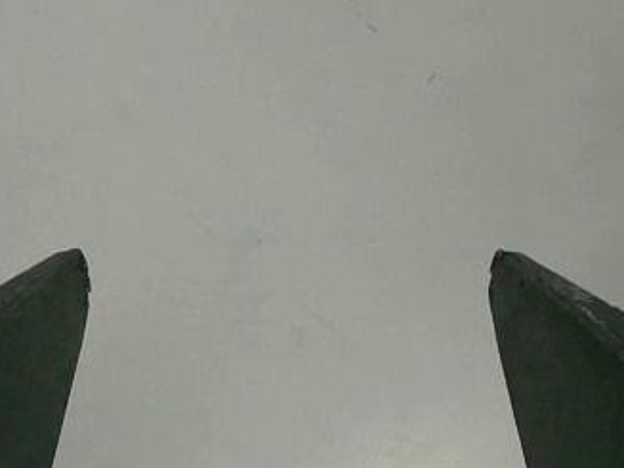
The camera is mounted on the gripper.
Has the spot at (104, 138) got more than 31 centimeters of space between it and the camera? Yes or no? yes
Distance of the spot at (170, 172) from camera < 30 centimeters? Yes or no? no
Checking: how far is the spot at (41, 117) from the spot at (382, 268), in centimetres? Roughly 25.9 centimeters in a straight line.
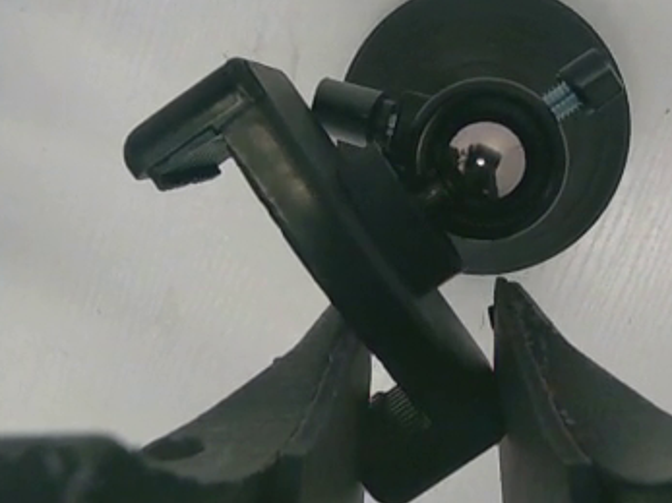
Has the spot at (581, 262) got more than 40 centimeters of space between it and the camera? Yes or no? no
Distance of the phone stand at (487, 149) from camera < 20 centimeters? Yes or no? yes
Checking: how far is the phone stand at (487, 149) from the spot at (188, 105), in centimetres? Roughly 4.7 centimeters in a straight line.
